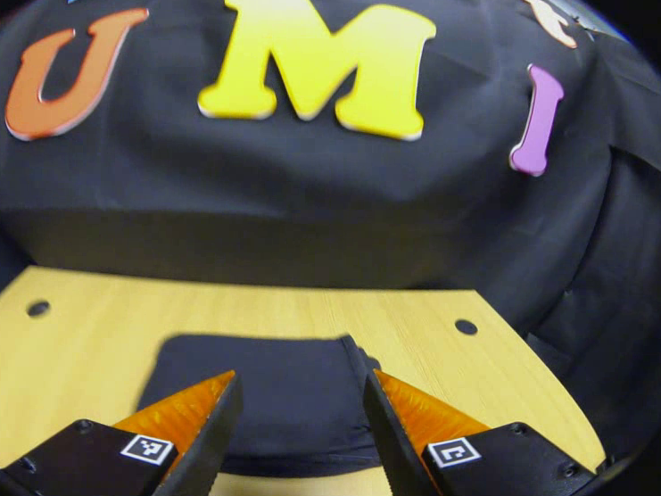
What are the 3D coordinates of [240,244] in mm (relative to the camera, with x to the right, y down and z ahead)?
(-145, -7, 444)

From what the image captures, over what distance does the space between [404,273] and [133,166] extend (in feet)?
1.74

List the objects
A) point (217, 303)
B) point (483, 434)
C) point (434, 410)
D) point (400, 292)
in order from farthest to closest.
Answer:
point (400, 292), point (217, 303), point (434, 410), point (483, 434)

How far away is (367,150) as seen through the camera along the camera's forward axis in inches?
15.67

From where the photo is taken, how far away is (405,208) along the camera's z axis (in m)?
0.47

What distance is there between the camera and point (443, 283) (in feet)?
1.98

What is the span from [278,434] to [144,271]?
379 millimetres

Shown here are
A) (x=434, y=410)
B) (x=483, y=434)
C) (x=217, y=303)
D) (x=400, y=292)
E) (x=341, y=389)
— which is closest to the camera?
(x=483, y=434)

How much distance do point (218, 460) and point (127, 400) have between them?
299 millimetres

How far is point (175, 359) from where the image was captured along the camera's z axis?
1.084 ft

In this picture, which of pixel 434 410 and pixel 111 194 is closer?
pixel 434 410

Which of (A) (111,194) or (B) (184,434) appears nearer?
(B) (184,434)

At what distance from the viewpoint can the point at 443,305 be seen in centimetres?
59.4

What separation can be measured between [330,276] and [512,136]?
0.49 metres

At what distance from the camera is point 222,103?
1.059 feet

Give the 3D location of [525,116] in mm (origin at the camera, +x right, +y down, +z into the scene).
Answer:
(411, -318, 432)

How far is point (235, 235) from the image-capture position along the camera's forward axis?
0.43 m

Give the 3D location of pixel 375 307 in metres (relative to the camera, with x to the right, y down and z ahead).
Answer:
(0.090, 0.131, 0.543)

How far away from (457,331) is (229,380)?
519 millimetres

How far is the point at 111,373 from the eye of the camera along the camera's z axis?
274 mm

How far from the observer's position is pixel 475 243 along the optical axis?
564 millimetres

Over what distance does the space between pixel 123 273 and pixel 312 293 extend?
363 mm

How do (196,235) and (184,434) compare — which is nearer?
(184,434)
